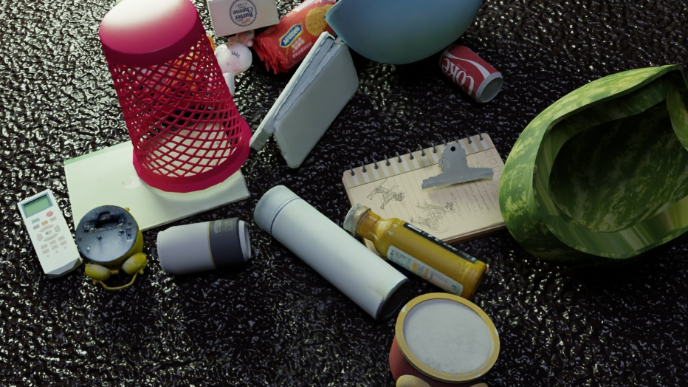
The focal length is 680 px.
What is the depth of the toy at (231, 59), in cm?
107.6
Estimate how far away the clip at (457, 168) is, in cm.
93.5
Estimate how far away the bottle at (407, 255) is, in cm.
86.1
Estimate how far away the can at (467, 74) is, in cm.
104.3
